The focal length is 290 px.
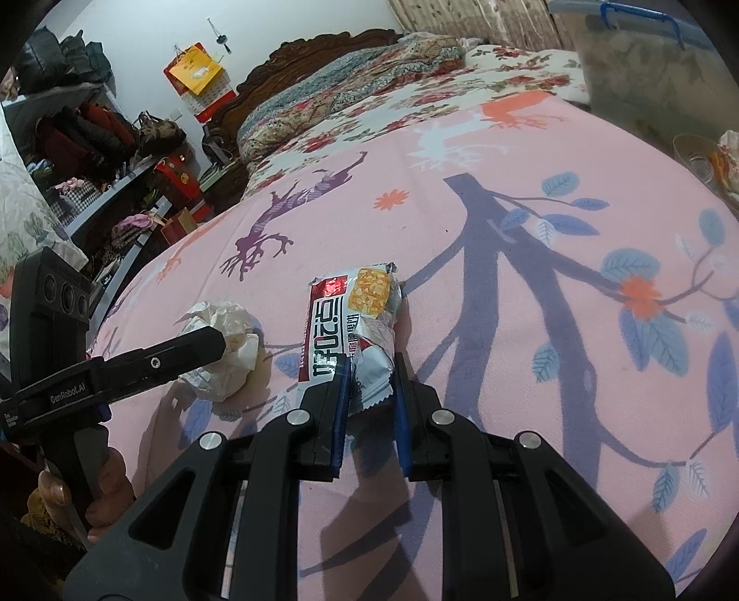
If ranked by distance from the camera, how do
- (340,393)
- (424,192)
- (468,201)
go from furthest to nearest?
(424,192) > (468,201) > (340,393)

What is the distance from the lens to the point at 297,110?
1257mm

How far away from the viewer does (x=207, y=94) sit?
1.56 m

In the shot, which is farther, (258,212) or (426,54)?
(426,54)

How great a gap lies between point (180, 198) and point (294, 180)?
186.2 cm

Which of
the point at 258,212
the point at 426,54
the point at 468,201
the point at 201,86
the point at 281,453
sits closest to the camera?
the point at 281,453

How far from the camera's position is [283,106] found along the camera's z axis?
4.783 feet

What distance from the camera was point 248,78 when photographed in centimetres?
157.9

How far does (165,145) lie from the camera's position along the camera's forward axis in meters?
1.51

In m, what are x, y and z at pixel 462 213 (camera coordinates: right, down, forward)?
(0.066, -0.059, 0.189)

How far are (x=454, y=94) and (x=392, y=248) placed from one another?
82.8 centimetres

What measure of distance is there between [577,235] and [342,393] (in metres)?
0.16

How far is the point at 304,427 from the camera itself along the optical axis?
74 millimetres

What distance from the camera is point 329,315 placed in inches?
5.74

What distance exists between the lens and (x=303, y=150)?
0.89 meters

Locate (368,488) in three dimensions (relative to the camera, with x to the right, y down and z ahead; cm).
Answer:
(0.0, 8.0, 10.0)

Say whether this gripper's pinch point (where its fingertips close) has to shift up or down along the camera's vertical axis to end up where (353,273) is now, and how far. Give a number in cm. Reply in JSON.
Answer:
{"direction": "up", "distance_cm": 4.9}

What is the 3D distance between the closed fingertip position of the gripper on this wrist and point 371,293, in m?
0.04

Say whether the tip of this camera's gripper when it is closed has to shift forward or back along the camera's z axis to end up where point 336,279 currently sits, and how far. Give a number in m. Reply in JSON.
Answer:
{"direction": "forward", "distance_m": 0.029}

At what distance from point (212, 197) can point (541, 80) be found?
203.3 centimetres

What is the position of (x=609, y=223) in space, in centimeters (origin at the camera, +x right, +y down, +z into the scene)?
(15.0, -4.5, 12.6)

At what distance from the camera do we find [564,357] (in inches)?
3.94

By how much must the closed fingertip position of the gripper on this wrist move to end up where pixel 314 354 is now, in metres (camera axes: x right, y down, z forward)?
(-0.028, -0.008, 0.008)

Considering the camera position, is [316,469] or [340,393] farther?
[340,393]

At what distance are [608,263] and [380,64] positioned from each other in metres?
1.80

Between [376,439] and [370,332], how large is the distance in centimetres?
4.8
